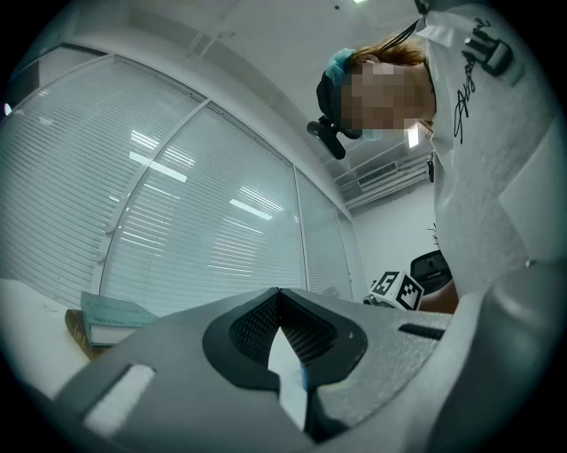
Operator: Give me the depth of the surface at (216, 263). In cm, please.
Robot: Roughly 55.2 cm.
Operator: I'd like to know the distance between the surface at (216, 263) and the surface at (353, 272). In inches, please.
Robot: I get 77.1 in.
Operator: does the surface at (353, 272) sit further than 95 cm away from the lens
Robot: Yes.
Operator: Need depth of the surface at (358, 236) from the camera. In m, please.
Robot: Depth: 2.868 m.
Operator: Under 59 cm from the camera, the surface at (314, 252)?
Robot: No.
